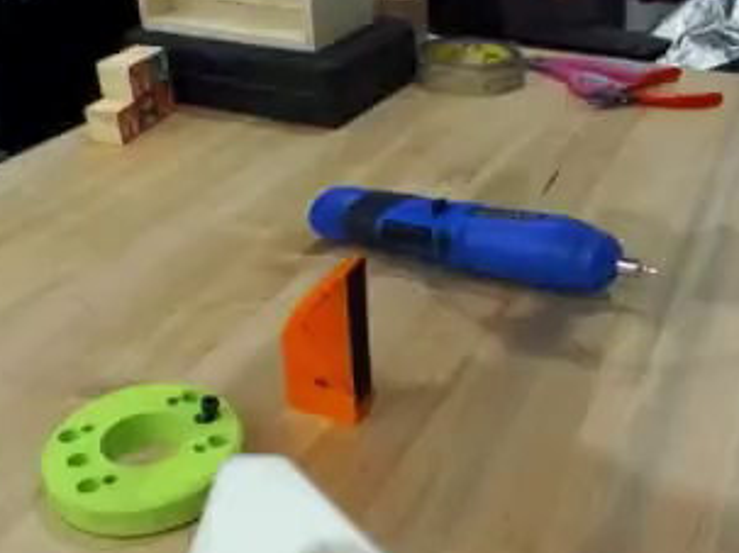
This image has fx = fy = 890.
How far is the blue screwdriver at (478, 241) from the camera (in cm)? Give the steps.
Real size: about 21.8 cm
Opposite edges: (312, 217), (647, 266)
Size in pixels = sqrt((647 - 312)^2 + (266 - 217)^2) = 339 px
Distance = focal length * real size / size in pixels = 890 * 21.8 / 339 = 57.2 cm
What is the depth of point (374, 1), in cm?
86.8
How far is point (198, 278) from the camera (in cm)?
56.3
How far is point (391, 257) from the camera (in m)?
0.59
